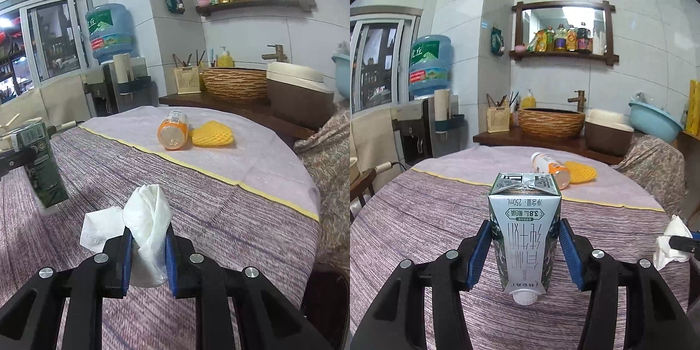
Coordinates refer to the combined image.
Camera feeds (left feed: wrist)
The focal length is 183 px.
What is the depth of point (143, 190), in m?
0.126
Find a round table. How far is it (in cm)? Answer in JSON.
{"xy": [251, 223], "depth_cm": 19.1}
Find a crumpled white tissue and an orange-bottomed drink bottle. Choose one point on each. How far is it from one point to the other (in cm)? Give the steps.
Crumpled white tissue: pixel (148, 223), depth ≈ 10.6 cm
Orange-bottomed drink bottle: pixel (173, 130), depth ≈ 33.6 cm
Difference across the image ≈ 12.7 cm
Depth difference = 33.6 - 10.6 = 23.0 cm
Straight-line distance = √(difference across the image² + depth difference²) = √(12.7² + 23.0²) = 26.3 cm
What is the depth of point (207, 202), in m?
0.235
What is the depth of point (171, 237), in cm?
9.5
